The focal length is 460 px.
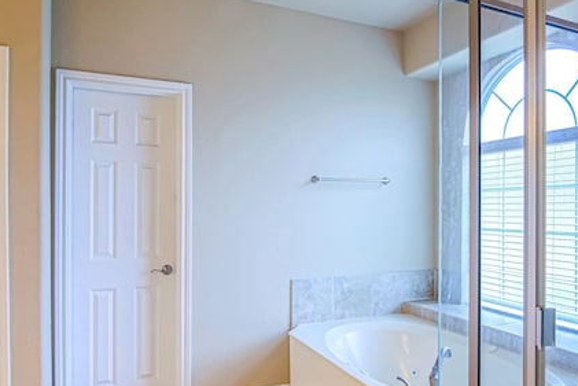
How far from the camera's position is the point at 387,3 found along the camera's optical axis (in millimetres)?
3081

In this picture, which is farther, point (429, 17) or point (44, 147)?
point (429, 17)

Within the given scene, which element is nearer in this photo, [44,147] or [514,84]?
[514,84]

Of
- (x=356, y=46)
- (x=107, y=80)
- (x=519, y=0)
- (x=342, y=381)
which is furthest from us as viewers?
(x=356, y=46)

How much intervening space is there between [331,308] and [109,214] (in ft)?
5.21

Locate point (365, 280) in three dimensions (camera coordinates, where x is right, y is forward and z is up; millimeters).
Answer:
(579, 3334, -658)

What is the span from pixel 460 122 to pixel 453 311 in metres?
0.70

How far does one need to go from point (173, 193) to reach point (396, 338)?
176cm

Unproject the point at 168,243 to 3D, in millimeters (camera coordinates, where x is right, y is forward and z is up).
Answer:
(-751, 2954, -326)

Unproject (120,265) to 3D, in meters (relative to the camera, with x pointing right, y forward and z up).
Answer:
(-1.01, 2.87, -0.45)

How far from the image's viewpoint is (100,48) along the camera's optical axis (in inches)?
110

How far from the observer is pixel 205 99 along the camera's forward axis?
3.00 m

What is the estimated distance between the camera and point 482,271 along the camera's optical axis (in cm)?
141

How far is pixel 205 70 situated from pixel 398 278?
203 centimetres

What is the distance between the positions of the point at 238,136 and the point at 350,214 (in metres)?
0.98

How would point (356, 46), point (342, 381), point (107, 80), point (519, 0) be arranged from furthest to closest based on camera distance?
point (356, 46) → point (107, 80) → point (342, 381) → point (519, 0)

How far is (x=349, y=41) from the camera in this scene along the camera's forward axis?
3389 mm

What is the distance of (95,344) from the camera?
9.18 ft

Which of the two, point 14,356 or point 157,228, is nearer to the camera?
point 14,356

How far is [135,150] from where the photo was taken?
2929 mm

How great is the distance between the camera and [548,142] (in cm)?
133

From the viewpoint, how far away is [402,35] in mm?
3536

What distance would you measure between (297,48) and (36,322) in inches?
89.3
